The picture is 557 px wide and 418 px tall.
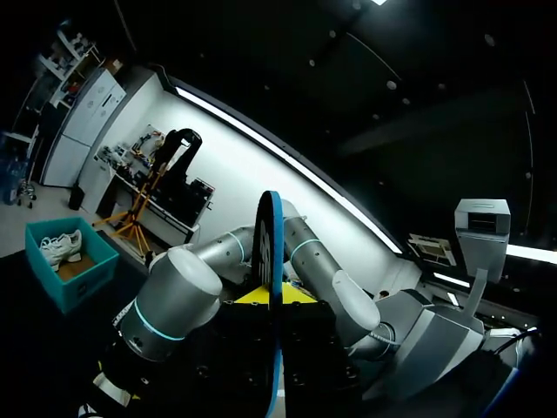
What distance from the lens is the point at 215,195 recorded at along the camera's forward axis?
2.96 m

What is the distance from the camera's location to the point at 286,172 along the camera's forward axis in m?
3.31

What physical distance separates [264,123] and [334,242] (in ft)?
8.68

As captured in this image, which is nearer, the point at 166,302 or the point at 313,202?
the point at 166,302

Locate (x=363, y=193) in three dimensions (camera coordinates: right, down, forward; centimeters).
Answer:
(171.2, -39.1, 335.3)

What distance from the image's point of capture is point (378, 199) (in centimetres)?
341.1

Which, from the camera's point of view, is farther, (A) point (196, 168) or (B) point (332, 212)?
(B) point (332, 212)

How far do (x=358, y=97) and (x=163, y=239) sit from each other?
146.16 inches

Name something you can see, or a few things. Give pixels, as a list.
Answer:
- raised insole (271, 262)

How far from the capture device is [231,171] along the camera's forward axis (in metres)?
3.04

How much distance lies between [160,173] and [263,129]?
1.76 metres

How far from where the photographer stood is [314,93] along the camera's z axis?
7.369 ft

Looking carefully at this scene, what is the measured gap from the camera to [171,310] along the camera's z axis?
0.599 feet

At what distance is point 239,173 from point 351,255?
286.0 cm

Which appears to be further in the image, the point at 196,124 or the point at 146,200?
the point at 196,124

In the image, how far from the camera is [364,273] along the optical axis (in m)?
3.88

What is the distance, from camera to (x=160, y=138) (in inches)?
104.87

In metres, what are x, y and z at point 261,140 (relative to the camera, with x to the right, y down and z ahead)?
(-0.258, -1.214, 2.895)
